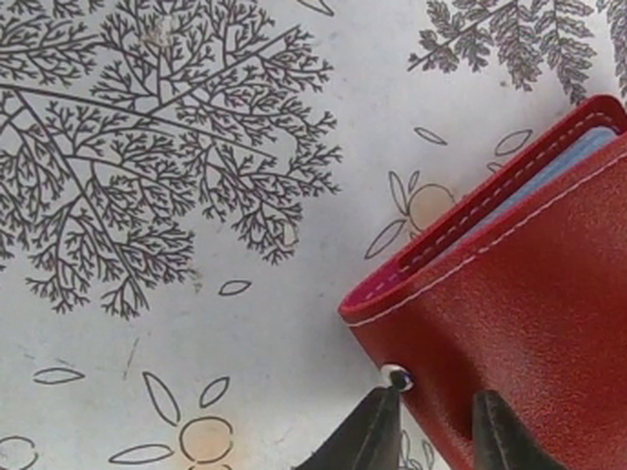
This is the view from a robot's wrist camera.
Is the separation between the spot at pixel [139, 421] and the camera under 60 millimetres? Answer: No.
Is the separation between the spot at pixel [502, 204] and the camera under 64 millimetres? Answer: No.
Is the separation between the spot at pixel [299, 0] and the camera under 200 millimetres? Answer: Yes.
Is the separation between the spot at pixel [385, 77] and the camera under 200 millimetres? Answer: Yes.
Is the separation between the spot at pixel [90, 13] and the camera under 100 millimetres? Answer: No.
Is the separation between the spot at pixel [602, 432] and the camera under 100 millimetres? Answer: No.
